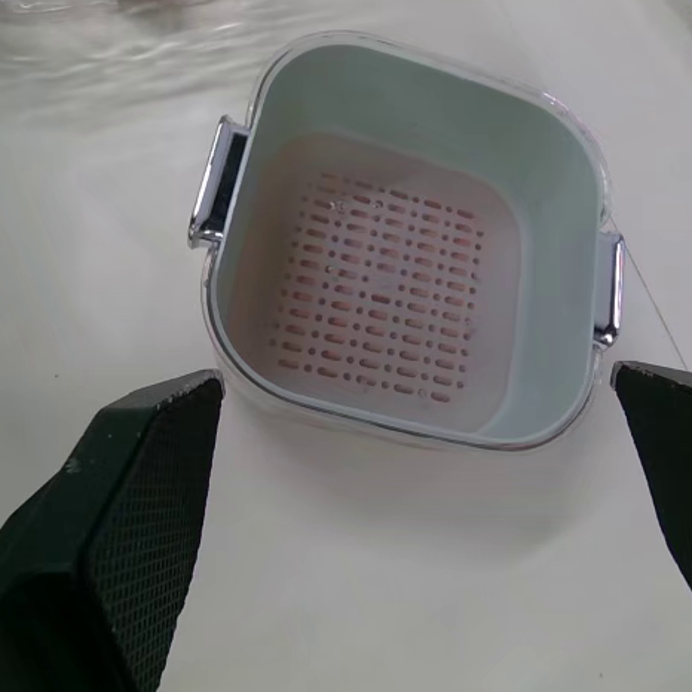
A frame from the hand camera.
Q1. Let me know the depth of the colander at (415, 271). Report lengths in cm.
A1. The depth is 27.8 cm.

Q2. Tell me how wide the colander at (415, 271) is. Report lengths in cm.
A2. That'd be about 17.1 cm.

